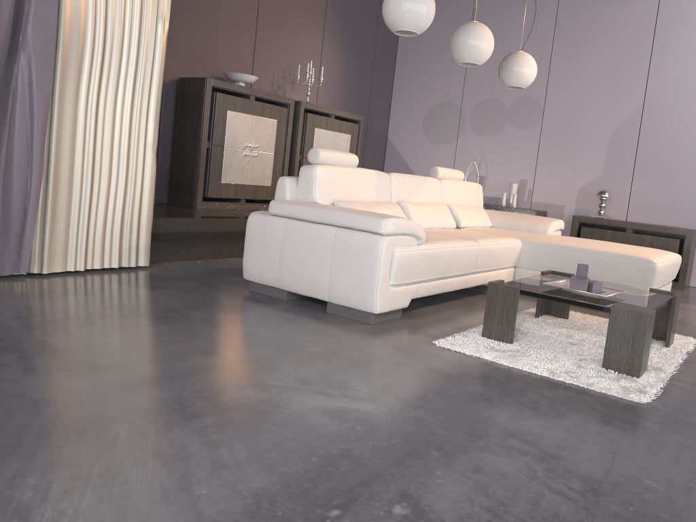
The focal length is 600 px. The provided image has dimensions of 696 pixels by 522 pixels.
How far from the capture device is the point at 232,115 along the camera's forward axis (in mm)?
5126

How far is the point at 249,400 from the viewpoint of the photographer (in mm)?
1832

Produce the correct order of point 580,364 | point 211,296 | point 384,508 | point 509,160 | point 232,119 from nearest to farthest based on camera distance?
point 384,508, point 580,364, point 211,296, point 232,119, point 509,160

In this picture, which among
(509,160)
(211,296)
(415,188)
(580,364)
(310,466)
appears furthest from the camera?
(509,160)

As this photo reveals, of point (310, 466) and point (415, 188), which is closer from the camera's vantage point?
point (310, 466)

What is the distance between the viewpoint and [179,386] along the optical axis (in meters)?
1.89

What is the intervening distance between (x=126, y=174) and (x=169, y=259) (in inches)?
29.4

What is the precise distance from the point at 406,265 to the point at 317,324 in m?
0.54

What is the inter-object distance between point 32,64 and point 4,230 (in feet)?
2.70

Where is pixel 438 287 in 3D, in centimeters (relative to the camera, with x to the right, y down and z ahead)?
(51, 32, 339)

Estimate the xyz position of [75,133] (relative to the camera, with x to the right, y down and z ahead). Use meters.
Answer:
(-1.48, -0.53, 3.28)

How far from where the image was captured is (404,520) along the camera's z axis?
50.1 inches

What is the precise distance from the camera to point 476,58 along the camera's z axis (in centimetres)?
408

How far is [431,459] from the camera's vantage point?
1.57 meters

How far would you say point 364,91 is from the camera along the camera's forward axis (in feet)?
23.9

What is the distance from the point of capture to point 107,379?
1877mm

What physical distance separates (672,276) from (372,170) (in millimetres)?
2375

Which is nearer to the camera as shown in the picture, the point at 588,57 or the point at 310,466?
the point at 310,466

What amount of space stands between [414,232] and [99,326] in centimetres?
153

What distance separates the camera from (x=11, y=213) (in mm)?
2955

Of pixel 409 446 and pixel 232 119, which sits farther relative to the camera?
pixel 232 119

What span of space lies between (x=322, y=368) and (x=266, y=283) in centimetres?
119

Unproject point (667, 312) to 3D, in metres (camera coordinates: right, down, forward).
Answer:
(1.70, 0.43, 3.20)
